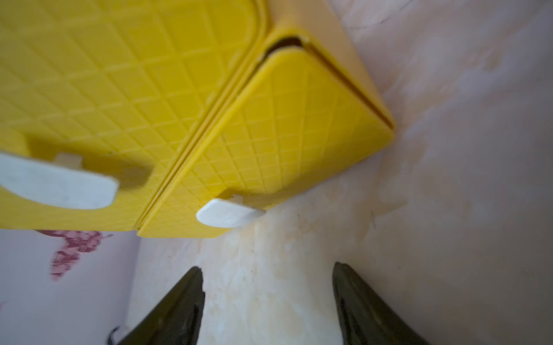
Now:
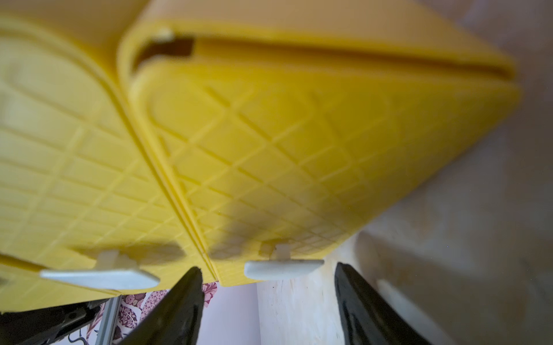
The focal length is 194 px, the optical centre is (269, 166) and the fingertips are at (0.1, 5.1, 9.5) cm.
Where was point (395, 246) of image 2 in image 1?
[311, 209]
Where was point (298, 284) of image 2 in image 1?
[208, 247]
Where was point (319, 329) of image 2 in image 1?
[224, 279]
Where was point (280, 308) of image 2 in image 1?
[177, 265]
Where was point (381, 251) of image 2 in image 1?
[301, 212]
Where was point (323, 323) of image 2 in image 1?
[231, 273]
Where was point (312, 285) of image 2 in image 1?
[226, 245]
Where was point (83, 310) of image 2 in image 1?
out of view
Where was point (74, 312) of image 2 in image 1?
out of view
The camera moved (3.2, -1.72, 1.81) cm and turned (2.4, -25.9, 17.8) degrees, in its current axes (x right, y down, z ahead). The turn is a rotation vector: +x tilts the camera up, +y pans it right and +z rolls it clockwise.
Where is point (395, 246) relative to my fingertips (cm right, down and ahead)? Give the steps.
In image 1: (311, 209)
Lens distortion: small
With the camera's turn undone = (311, 209) rotated by (-2.4, 25.9, -17.8) degrees = (438, 195)
Parallax in y = 195 - 246 = -51 px
Pixels from centre = 195 - 166 = 29 px
Depth = (focal length * move down - pixels from centre * move ahead) / parallax = (194 * (-1.72) - 29 * 1.81) / (-51) = (-333.68 - 52.49) / (-51) = -386.17 / (-51) = 7.6 cm
Right of the camera: about 4.9 cm
Down from the camera: about 2.9 cm
From the fingertips = (right, down, depth) - fingertips = (4.9, 2.9, 7.6) - (0.1, 5.1, 9.5) = (4.8, -2.2, -1.9) cm
Between the fingers? no
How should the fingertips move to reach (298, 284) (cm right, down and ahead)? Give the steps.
In image 1: (208, 247)
Lens distortion: small
With the camera's turn undone = (208, 247) rotated by (-2.4, 25.9, -17.8) degrees = (325, 257)
Parallax in x = 325 - 298 = 27 px
Pixels from centre = 325 - 269 = 56 px
Depth = (focal length * move right - pixels from centre * move ahead) / parallax = (194 * 3.2 - 56 * 1.81) / 27 = (620.8 - 101.36) / 27 = 519.44 / 27 = 19.2 cm
Right of the camera: about 2.8 cm
Down from the camera: about 10.9 cm
From the fingertips = (right, down, depth) - fingertips = (2.8, 10.9, 19.2) - (0.1, 5.1, 9.5) = (2.7, 5.8, 9.7) cm
Between the fingers? no
